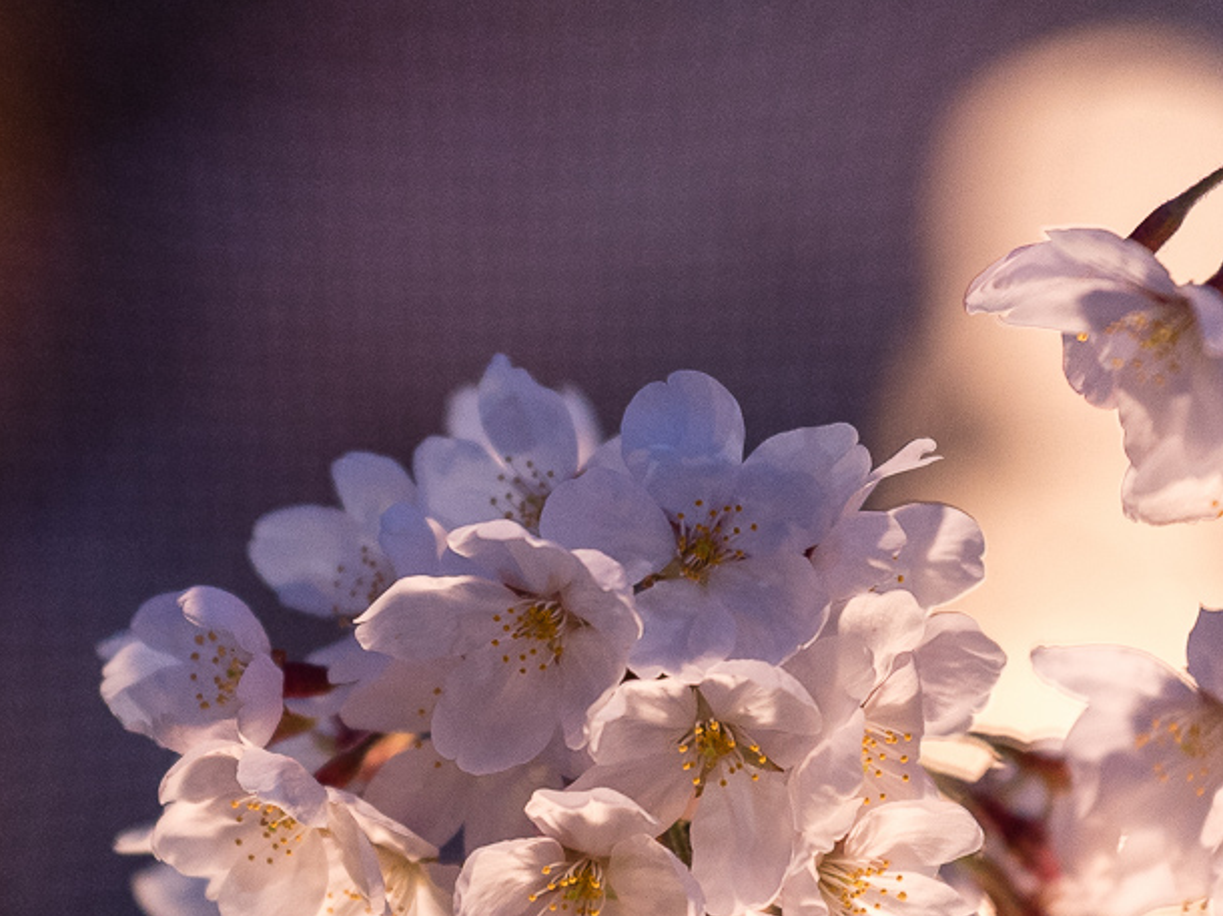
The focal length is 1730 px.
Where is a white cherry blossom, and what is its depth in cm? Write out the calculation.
Pixel: (714, 524)
Opposite edges: (542, 534), (927, 462)
Size in pixels = sqrt((927 - 542)^2 + (534 - 462)^2) = 392 px
Physical size: about 4.1 cm
Depth = focal length * physical size / size in pixels = 1730 * 4.1 / 392 = 18.1 cm
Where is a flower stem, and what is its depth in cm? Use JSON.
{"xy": [1189, 197], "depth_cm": 19.9}
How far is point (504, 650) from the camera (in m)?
0.186
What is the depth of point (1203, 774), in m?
0.207
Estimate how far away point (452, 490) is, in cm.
21.0
